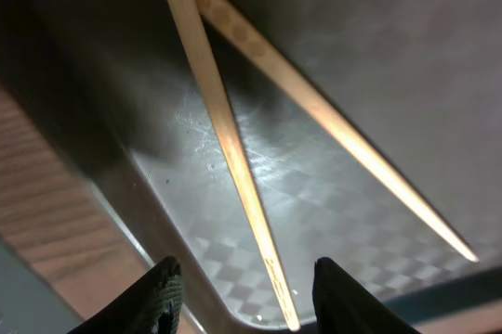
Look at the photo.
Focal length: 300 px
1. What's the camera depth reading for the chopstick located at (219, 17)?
~3.8 inches.
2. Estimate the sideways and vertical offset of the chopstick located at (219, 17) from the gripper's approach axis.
Left 0.3 inches and up 2.9 inches.
